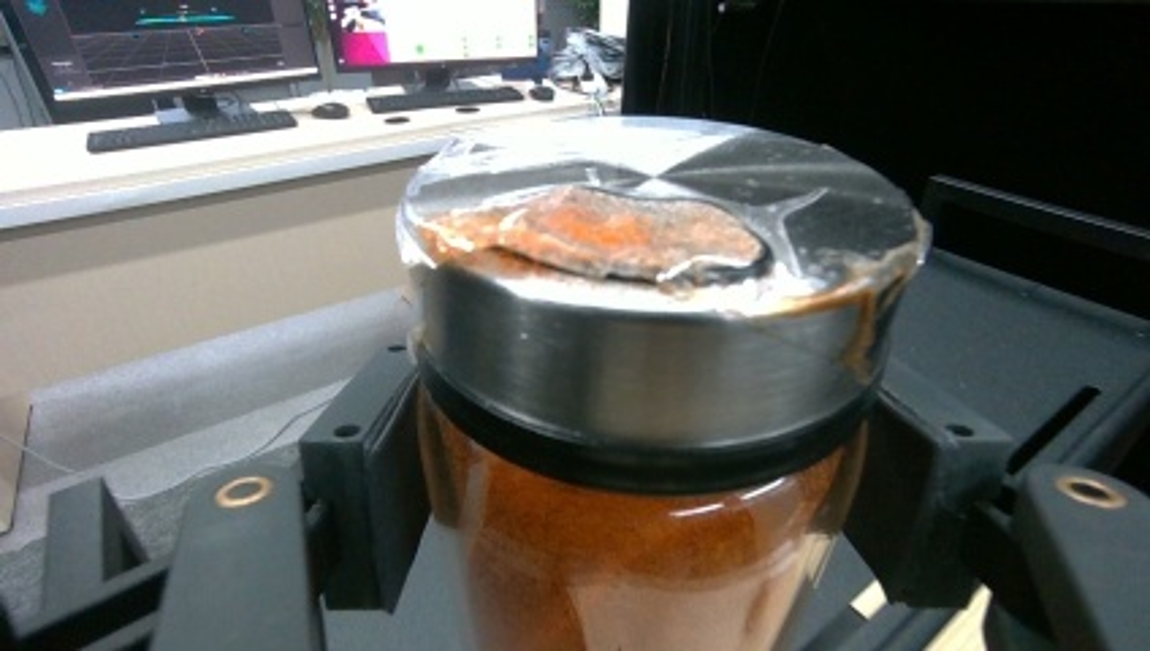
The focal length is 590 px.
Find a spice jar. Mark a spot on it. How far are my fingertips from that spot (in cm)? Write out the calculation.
Where the fingertips would meet: pixel (624, 365), depth ≈ 11.4 cm
Spice jar: pixel (660, 261), depth ≈ 6.0 cm
Ahead = object depth − fingertip depth = 6.0 − 11.4 = -5.4 cm
Right of the fingertips ≈ -0.1 cm
Down from the fingertips ≈ -1.4 cm
Straight-line distance = √(ahead² + right² + down²) = √((-5.4)² + (-0.1)² + (-1.4)²) = 5.6 cm
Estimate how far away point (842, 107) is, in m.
1.08
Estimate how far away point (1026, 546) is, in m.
0.06
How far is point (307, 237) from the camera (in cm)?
143.3
